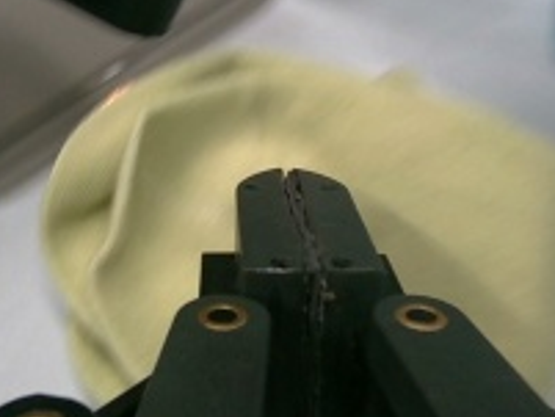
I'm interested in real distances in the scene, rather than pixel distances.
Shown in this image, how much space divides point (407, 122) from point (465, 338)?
0.05m

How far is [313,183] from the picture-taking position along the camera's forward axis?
0.321 ft

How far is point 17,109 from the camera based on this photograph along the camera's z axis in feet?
0.59

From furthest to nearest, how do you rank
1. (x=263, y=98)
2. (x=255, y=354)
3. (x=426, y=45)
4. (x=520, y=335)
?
(x=426, y=45), (x=263, y=98), (x=520, y=335), (x=255, y=354)

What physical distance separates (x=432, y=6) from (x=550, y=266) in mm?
112

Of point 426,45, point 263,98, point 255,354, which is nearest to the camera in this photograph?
point 255,354

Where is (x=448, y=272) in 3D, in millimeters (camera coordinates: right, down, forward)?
(27, 10, 96)

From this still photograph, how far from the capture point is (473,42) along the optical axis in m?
0.17

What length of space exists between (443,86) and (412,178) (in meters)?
0.07

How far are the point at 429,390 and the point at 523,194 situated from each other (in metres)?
0.05

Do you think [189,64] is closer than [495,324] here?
No

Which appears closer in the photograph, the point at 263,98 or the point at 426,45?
the point at 263,98

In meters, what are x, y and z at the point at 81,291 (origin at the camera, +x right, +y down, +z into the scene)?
(-0.034, 0.014, 0.103)

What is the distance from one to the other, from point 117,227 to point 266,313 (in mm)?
43

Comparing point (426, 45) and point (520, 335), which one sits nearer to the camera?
point (520, 335)

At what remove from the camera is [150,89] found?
0.12m

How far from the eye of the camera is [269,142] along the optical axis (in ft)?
0.39

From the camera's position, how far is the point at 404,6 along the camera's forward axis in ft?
0.60

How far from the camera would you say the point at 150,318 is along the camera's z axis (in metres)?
0.10

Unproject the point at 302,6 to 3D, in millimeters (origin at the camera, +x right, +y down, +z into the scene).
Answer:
(8, -65, 193)

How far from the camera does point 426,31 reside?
0.18 m

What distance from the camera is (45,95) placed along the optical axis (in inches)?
7.20
